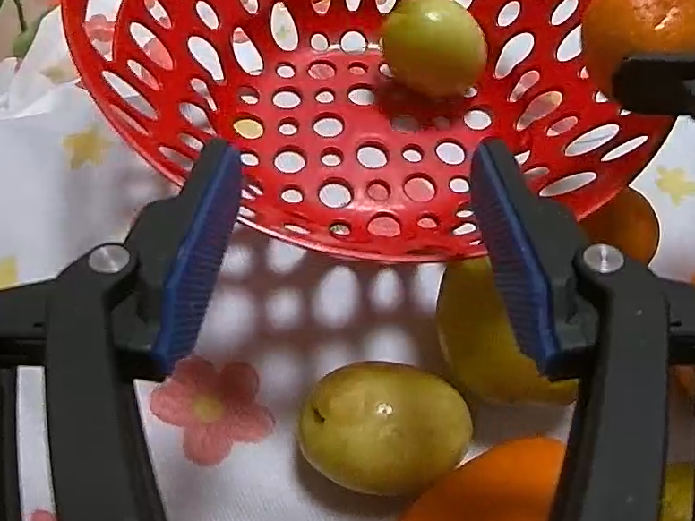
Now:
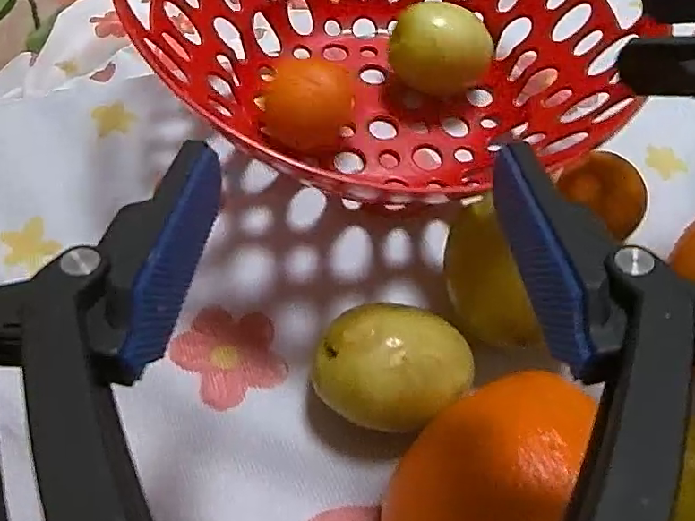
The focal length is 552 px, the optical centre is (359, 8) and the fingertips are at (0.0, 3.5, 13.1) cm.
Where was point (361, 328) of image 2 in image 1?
[350, 396]
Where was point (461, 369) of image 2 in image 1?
[459, 433]
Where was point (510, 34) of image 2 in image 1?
[510, 51]
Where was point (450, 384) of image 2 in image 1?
[446, 450]
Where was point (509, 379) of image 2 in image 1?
[510, 443]
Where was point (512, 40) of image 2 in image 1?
[513, 58]
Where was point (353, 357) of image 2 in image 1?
[341, 426]
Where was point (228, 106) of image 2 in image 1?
[202, 137]
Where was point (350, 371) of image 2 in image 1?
[339, 440]
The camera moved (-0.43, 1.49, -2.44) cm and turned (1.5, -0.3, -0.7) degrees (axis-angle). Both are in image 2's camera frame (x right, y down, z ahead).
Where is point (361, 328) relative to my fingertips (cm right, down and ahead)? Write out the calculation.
In image 1: (350, 396)
Lens distortion: too large to triangulate
Depth by eye: about 15.5 cm
Right of the camera: about 0.1 cm
Down from the camera: about 10.3 cm
Offset = (right, down, depth) - fingertips = (0.1, 10.3, 15.5) - (0.0, 3.5, 13.1) = (0.1, 6.8, 2.4) cm
Between the fingers? no
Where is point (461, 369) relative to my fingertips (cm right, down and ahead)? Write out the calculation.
In image 1: (459, 433)
Lens distortion: too large to triangulate
Depth by eye: about 15.1 cm
Right of the camera: about 3.4 cm
Down from the camera: about 11.9 cm
Offset = (right, down, depth) - fingertips = (3.4, 11.9, 15.1) - (0.0, 3.5, 13.1) = (3.4, 8.4, 2.0) cm
Between the fingers? no
